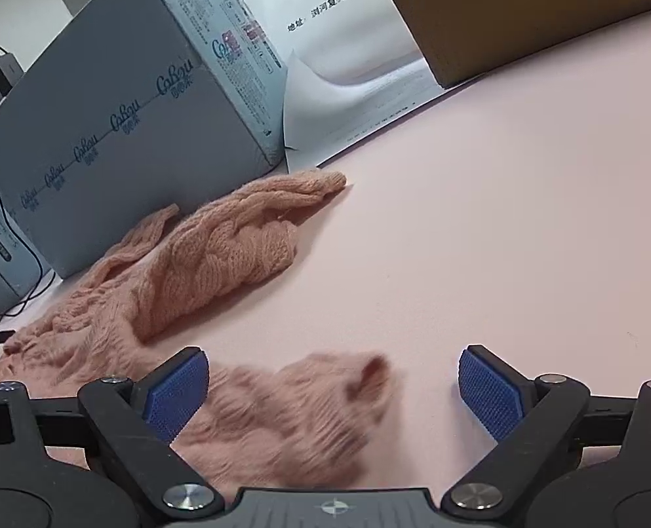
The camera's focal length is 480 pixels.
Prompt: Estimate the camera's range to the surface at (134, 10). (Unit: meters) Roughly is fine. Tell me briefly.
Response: Measured from the camera, the surface at (134, 10) is 0.44 m away.

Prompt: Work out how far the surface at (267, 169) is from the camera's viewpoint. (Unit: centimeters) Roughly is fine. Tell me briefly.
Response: Looking through the camera, the surface at (267, 169) is about 53 cm away.

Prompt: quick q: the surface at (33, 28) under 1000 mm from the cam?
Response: no

